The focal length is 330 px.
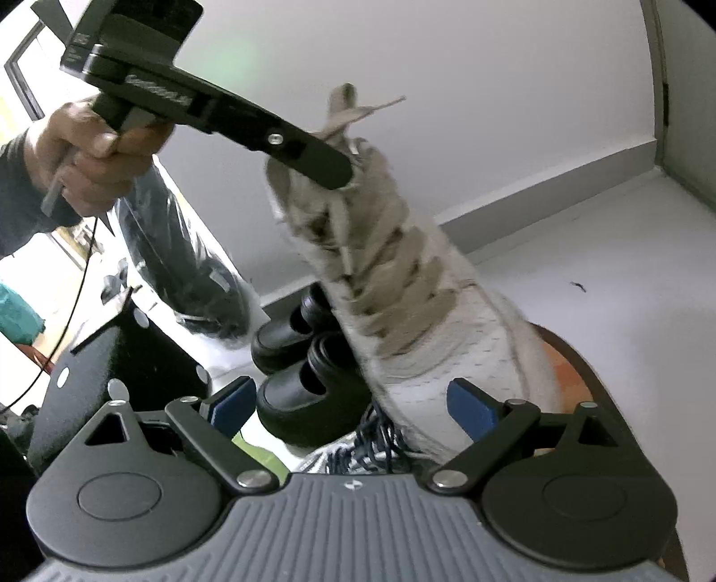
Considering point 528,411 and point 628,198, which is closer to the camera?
point 528,411

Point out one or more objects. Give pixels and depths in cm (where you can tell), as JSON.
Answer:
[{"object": "white sneaker", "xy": [430, 323]}, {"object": "orange mat", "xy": [568, 372], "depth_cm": 34.6}, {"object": "black shoes", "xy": [296, 358]}]

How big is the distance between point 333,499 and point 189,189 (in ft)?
1.698

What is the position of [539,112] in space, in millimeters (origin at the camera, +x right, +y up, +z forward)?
(304, 310, 418)

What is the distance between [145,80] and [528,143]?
545mm

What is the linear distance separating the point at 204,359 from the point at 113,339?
0.766 ft

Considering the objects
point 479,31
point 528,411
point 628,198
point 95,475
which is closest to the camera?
point 95,475

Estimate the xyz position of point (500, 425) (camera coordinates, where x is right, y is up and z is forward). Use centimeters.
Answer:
(3.7, -3.1, 7.4)

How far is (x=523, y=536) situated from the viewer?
0.039 metres

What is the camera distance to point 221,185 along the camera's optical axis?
459mm

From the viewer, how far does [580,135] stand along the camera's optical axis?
1.462ft

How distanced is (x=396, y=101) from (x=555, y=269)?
1.132 feet

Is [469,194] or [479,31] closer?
[479,31]

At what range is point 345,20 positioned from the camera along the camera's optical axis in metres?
0.314

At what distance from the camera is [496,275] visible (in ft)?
1.625

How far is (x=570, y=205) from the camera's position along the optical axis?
20.48 inches

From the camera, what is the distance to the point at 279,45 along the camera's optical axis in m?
0.327

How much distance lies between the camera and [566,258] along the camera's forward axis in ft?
1.492
